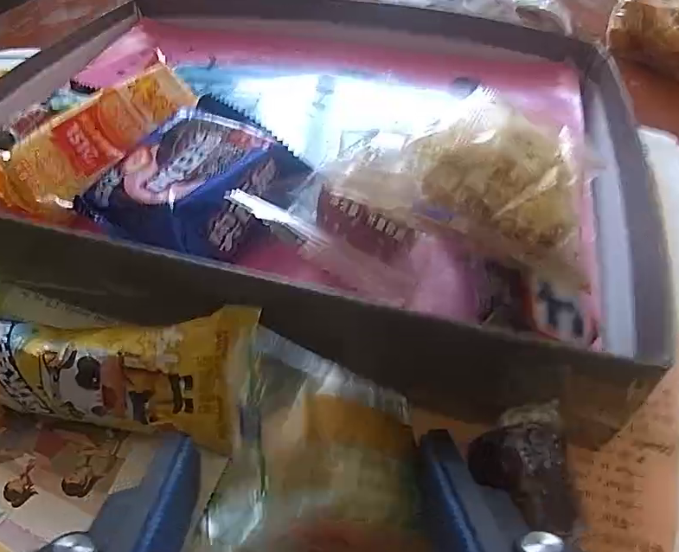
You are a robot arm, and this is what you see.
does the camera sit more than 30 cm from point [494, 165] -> nope
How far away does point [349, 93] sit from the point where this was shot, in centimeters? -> ~26 cm
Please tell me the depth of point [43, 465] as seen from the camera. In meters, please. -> ~0.13 m
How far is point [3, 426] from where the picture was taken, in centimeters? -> ~13 cm
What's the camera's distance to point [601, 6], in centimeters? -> ~50 cm
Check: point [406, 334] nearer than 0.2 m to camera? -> yep
